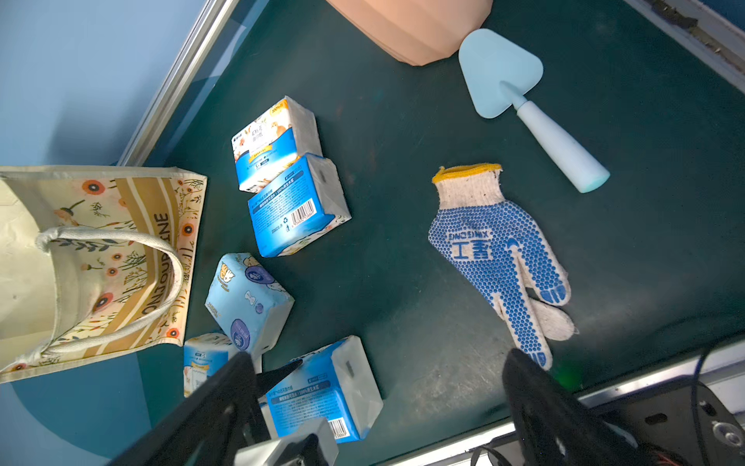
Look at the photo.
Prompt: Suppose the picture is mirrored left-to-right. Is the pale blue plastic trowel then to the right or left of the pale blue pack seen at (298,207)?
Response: left

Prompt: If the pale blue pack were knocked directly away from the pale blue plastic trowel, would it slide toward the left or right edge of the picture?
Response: left

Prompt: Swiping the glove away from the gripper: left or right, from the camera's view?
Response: right

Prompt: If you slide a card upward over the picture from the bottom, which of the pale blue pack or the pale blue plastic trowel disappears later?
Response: the pale blue plastic trowel

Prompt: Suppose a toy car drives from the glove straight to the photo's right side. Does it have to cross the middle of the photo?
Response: no

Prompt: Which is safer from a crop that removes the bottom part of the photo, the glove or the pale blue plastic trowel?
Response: the pale blue plastic trowel

